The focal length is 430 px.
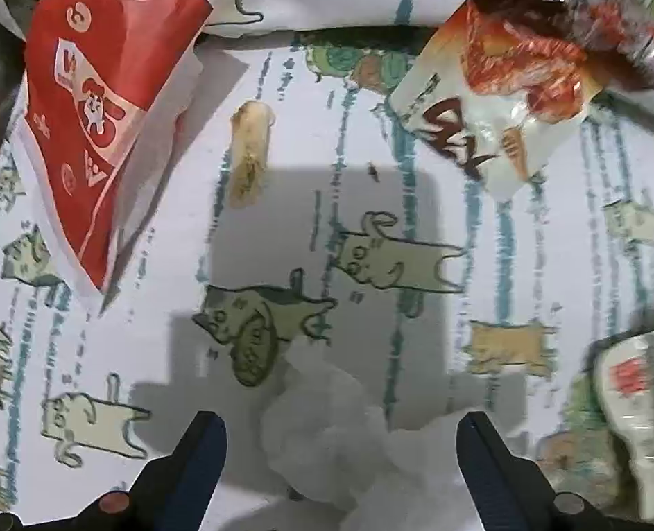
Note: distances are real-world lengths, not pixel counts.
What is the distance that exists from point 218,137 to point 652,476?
0.26 m

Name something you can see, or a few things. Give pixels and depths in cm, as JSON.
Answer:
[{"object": "red wrapper", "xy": [100, 97], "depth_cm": 11.9}, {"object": "crumpled white tissue", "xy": [336, 437], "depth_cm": 15.0}, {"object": "cat-print bed sheet", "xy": [412, 270], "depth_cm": 16.8}]

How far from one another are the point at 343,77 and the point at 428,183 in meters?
0.07

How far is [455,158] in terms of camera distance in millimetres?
178

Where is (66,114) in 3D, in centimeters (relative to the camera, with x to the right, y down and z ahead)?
(-9.8, -5.9, 13.3)

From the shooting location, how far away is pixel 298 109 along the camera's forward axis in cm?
18.3

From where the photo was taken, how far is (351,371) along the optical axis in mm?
156

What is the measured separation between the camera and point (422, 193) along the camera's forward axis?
17.6 cm

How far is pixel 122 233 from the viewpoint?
15.2cm

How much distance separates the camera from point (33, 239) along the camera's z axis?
163 millimetres

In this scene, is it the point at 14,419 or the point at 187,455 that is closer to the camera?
the point at 187,455

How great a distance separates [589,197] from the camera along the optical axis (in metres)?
0.18

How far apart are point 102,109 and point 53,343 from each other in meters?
0.10

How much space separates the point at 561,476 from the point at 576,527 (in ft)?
0.38

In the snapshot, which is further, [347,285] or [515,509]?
[347,285]

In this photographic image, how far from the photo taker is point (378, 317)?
162 mm

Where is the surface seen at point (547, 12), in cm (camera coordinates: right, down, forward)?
(8.0, -9.8, 12.4)

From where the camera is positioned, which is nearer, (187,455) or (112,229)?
(187,455)
